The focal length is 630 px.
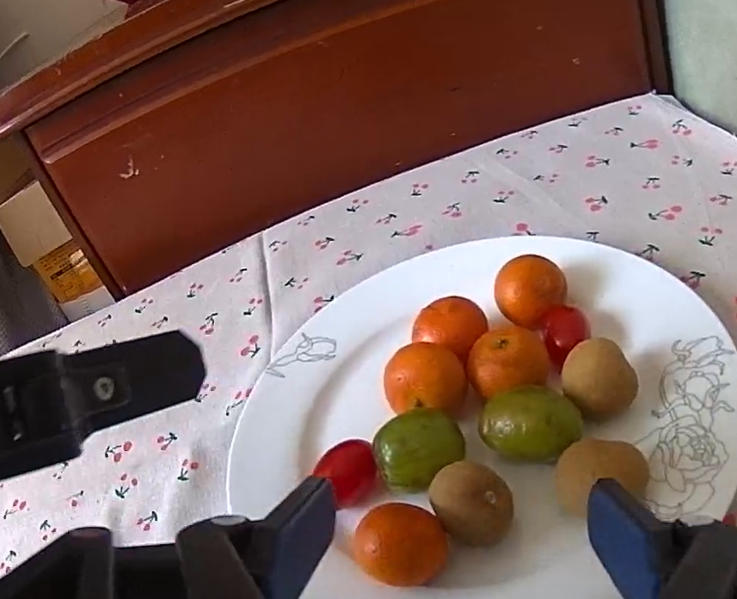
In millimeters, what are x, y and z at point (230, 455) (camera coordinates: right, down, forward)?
(-58, 63, 257)

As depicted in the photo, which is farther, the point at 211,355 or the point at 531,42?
the point at 531,42

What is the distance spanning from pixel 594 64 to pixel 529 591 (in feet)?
1.16

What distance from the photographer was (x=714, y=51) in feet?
1.11

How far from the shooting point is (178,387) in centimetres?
15.0

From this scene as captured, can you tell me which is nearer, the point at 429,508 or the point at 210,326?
the point at 429,508

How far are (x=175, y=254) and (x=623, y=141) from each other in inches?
12.52

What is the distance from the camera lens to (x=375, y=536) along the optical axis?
18.8cm

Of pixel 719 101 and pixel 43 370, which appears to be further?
pixel 719 101

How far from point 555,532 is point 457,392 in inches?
2.50

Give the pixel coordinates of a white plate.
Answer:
[675, 313]

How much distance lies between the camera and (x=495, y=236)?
331mm

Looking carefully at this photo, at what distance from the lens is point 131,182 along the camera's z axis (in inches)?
16.73

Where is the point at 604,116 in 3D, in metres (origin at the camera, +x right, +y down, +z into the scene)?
(0.153, -0.124, 0.393)

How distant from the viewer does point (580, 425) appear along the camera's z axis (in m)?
0.20

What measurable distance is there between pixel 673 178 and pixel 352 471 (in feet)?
0.78

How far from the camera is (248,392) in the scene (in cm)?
30.0

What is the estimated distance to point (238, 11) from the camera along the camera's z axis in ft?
1.15
